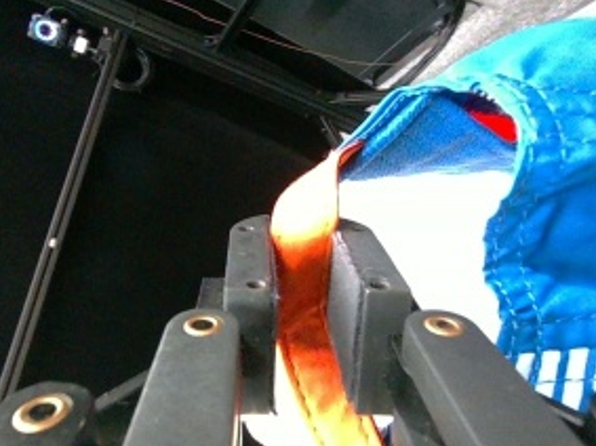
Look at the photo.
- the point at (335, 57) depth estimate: 5.7ft
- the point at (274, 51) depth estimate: 5.2ft
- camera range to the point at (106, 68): 4.4ft
